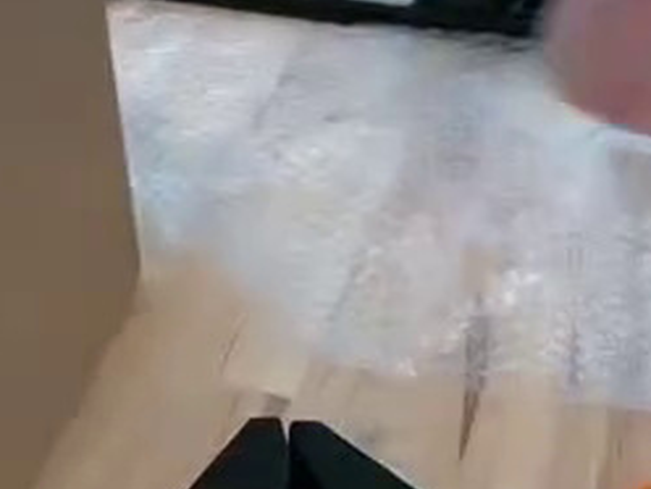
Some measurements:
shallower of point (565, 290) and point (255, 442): point (255, 442)
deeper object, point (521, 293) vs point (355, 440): point (521, 293)
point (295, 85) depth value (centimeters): 54.2
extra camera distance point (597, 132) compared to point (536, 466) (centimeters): 17.9
